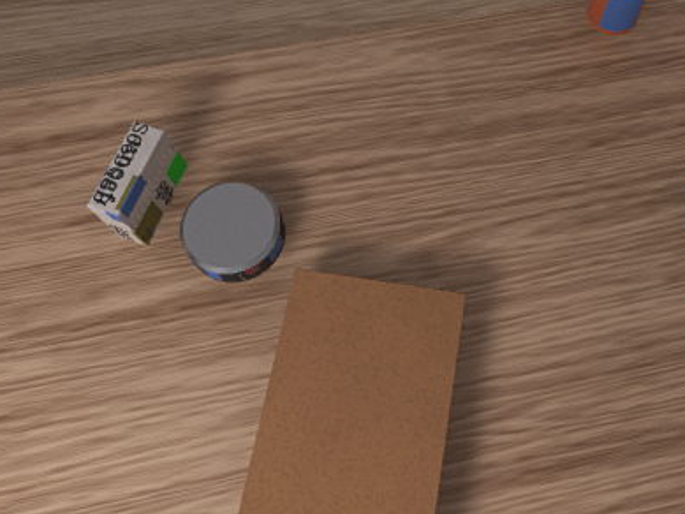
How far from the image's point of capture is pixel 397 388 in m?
0.614

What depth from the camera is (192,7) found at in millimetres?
1634

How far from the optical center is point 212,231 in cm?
67.6

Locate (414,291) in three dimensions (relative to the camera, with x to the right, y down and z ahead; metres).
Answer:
(0.061, 0.028, 0.636)

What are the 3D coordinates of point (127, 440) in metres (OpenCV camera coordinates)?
(-0.168, 0.145, 0.665)

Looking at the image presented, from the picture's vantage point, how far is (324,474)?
1.972 feet

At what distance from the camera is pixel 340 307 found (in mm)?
639

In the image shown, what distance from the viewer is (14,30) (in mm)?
1653

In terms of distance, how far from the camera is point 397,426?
60.5cm

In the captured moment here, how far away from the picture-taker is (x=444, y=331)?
62.3 cm

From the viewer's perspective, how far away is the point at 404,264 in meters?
0.686
